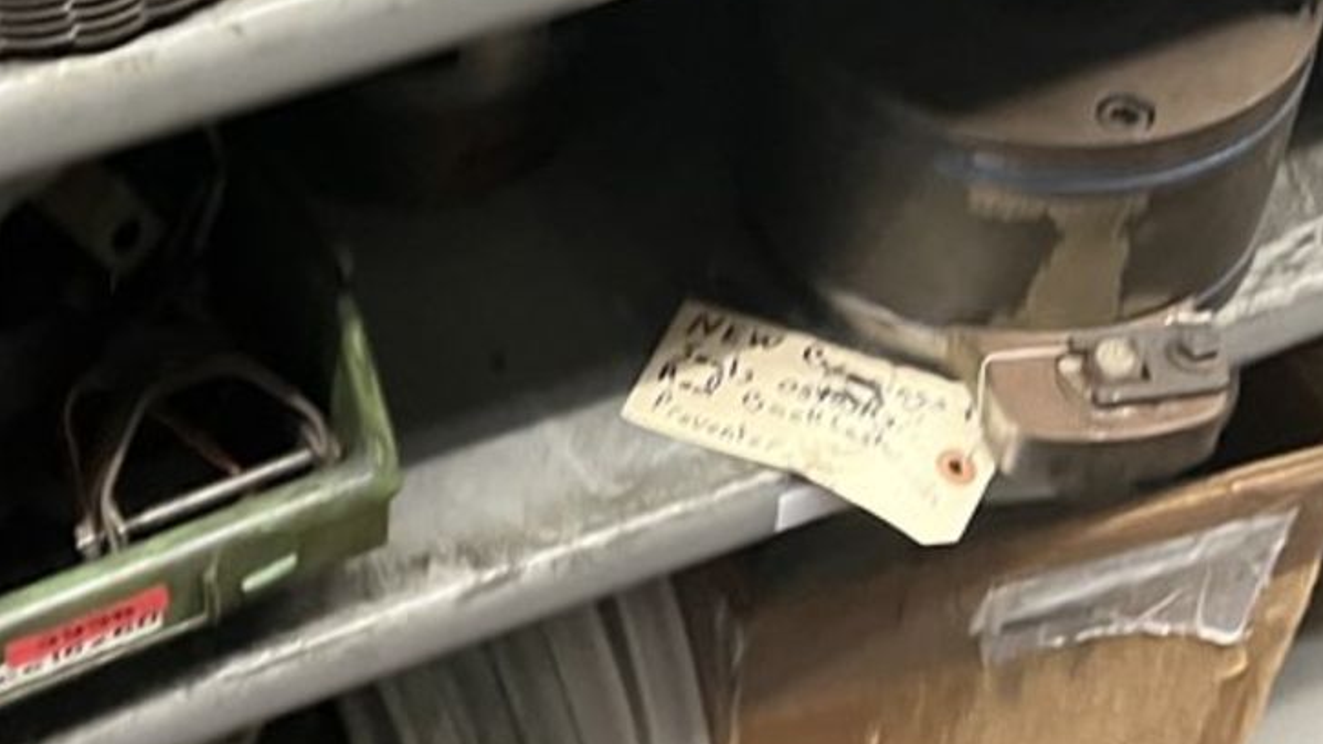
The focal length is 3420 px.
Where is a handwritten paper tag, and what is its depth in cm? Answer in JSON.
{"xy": [819, 417], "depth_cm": 120.5}
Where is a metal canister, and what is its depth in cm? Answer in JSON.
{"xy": [1022, 119], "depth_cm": 115.7}
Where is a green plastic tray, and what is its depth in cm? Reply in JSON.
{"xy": [55, 611], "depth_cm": 105.5}
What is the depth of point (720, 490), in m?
1.188
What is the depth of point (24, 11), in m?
0.919
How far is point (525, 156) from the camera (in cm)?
129.8
